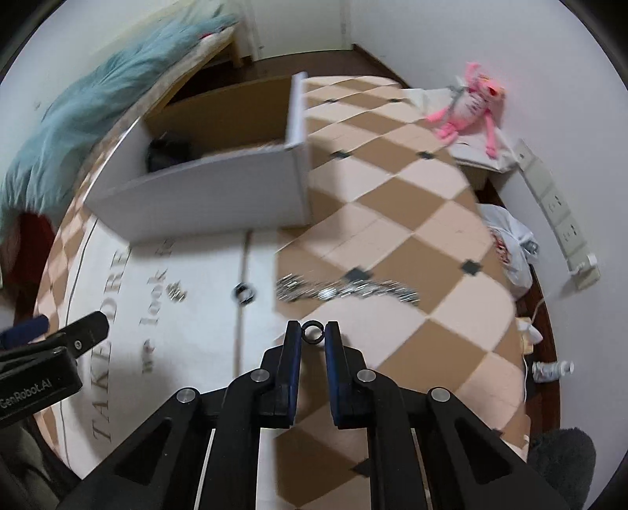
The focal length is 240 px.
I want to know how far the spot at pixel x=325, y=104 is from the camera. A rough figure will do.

25 cm

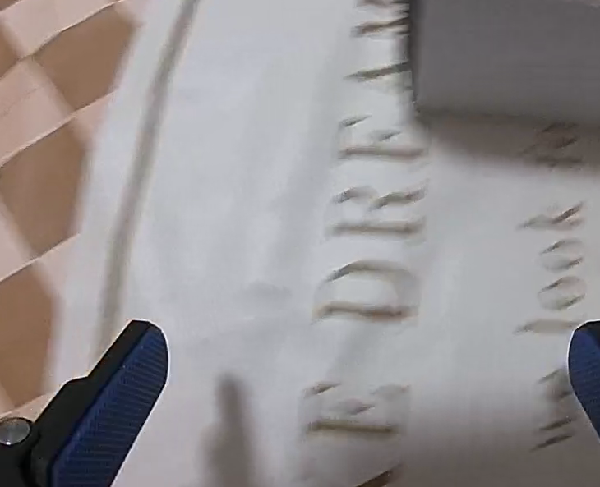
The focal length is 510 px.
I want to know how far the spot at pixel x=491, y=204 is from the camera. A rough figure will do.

16 cm

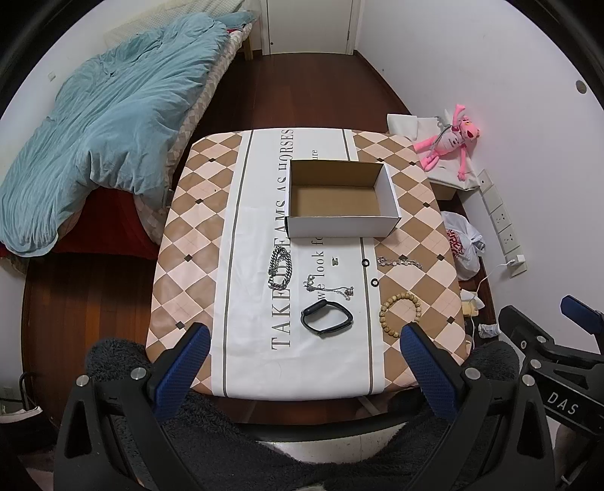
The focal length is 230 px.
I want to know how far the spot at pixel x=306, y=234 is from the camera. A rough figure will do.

38 cm

